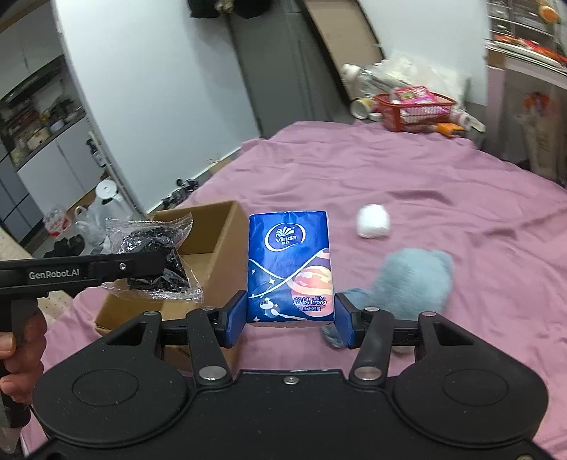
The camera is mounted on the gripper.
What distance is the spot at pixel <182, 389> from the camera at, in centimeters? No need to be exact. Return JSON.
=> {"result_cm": 5}
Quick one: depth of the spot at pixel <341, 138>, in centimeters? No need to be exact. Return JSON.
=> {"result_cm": 56}
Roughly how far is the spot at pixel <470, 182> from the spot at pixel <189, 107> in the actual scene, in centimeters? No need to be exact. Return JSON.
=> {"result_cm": 143}
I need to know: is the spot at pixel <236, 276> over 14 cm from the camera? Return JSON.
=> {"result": true}
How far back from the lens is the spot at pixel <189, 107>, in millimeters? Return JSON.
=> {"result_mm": 1302}
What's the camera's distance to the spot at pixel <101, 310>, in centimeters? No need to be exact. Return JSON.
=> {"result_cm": 26}
